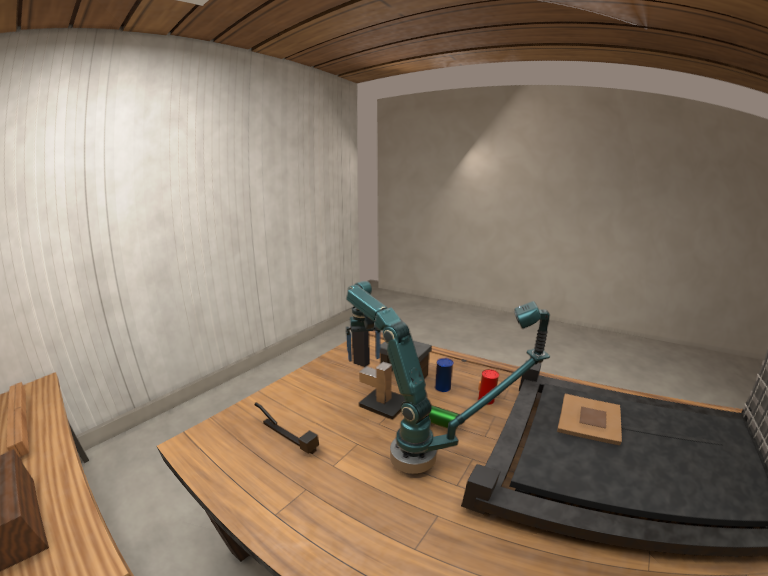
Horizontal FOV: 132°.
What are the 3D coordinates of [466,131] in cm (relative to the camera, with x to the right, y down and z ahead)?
(110.1, -208.9, 403.0)

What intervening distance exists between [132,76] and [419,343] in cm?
260.4

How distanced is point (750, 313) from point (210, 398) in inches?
241.68

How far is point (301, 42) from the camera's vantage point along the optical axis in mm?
2269

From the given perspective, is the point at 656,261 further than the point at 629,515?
Yes

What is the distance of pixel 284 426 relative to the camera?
3.710 ft

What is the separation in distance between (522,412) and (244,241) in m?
2.551

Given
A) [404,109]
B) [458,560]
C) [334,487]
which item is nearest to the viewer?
[458,560]

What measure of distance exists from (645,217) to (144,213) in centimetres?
496.1

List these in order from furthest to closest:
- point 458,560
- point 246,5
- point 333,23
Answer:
point 333,23, point 246,5, point 458,560

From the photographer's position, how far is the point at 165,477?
5.120 ft

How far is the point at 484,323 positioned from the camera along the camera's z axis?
13.169 ft

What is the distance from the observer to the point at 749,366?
2236 mm

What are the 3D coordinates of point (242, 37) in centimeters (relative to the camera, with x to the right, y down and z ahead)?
(-115.2, -203.9, 200.8)

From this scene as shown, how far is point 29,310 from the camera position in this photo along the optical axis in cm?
125.4

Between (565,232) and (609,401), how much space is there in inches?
125.73

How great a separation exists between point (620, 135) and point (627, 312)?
218.1 centimetres

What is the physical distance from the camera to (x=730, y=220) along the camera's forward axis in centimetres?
236.8

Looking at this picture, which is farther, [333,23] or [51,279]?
[333,23]

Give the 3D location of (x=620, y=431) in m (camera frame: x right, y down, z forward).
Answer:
(0.781, 0.474, 0.837)

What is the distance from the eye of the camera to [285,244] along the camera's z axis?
315.6cm

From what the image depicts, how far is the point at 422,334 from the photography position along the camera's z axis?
147.49 inches
